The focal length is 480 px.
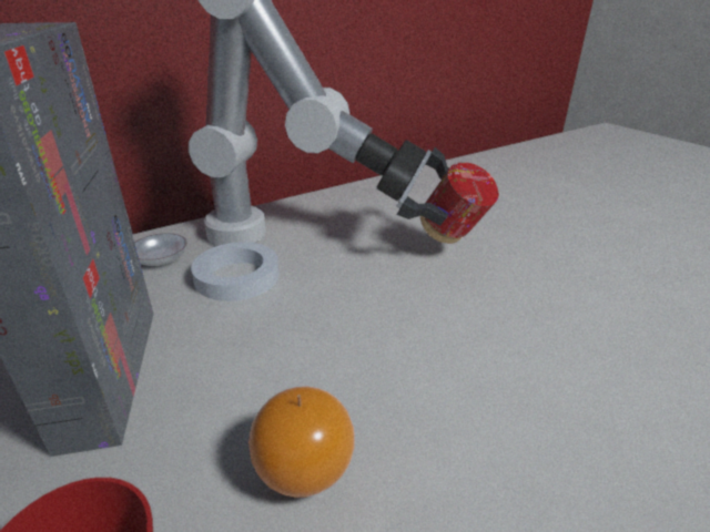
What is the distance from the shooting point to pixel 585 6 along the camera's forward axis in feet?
4.287

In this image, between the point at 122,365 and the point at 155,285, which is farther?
the point at 155,285

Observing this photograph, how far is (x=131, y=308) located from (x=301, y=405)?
0.239m

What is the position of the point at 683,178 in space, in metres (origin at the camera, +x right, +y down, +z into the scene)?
(0.682, -0.181, 0.987)

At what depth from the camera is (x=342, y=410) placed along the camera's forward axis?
14.70 inches

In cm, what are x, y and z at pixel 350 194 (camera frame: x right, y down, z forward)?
(-1.0, -13.6, 90.8)

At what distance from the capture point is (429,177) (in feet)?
3.232

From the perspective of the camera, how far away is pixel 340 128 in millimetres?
627

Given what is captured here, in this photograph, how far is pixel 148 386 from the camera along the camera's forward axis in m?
0.481

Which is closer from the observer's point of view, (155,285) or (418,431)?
(418,431)

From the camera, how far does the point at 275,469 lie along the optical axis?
13.49 inches

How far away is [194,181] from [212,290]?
392 millimetres

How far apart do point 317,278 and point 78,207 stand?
0.330 metres

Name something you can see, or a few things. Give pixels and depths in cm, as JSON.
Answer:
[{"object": "jar", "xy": [460, 201], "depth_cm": 60.6}, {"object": "box", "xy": [64, 247], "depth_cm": 34.4}, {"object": "bowl", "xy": [160, 248], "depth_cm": 71.4}]

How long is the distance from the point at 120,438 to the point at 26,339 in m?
0.125

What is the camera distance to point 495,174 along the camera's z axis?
3.293 feet

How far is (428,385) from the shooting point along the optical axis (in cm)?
48.5

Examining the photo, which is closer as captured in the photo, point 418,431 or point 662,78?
point 418,431
